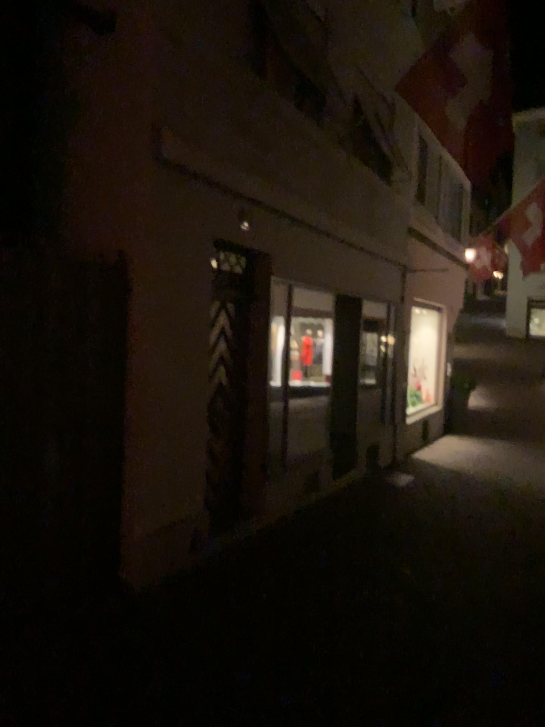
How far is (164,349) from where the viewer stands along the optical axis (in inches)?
163

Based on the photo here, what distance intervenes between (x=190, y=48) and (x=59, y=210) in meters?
1.45

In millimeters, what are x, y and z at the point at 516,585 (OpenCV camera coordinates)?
(1828, 1710, 4555)

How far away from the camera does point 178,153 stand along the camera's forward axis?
13.5ft

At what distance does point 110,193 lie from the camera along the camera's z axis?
13.1 feet

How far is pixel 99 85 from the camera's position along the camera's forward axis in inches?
158

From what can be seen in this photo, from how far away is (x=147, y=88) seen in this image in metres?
3.87

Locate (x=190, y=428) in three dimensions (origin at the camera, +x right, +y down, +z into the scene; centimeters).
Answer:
(-60, 54, 452)

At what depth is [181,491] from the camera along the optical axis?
175 inches

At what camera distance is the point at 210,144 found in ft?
14.6

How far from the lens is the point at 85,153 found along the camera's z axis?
4074mm

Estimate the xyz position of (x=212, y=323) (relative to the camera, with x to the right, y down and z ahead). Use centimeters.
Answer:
(-45, -25, 473)

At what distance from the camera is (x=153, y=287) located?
397 cm

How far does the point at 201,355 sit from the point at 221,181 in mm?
1304
